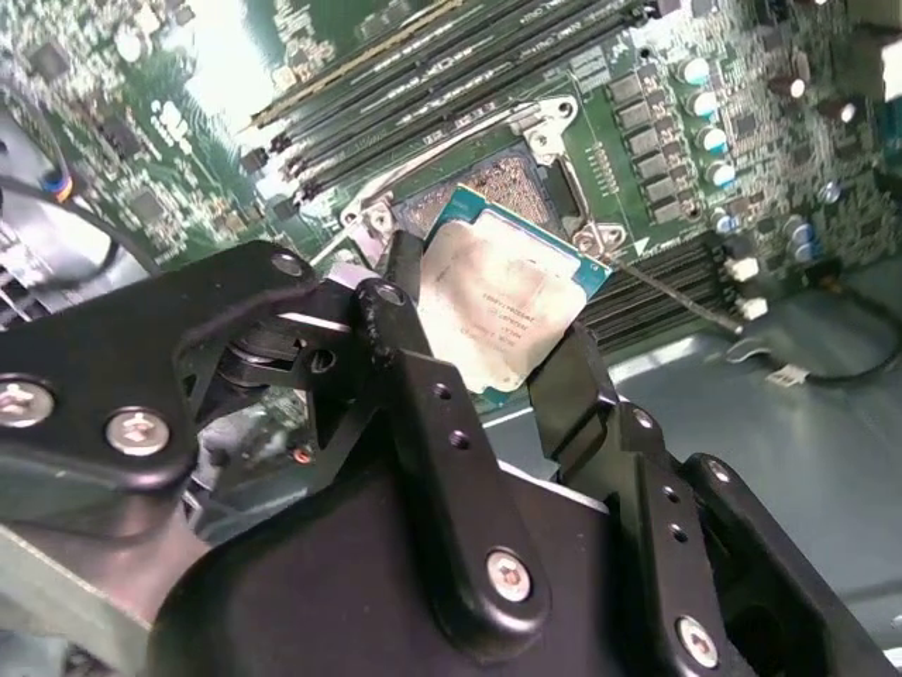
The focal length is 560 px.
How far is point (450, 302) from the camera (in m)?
0.150
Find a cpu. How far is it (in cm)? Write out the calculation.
Pixel: (496, 315)
Edges: (421, 259), (558, 340)
Apparent size = sqrt((558 - 421)^2 + (340 - 259)^2) = 159 px
Physical size: about 4.3 cm
Depth = focal length * physical size / apparent size = 560 * 4.3 / 159 = 15.1 cm
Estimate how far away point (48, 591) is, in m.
0.056
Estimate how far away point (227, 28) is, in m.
0.196
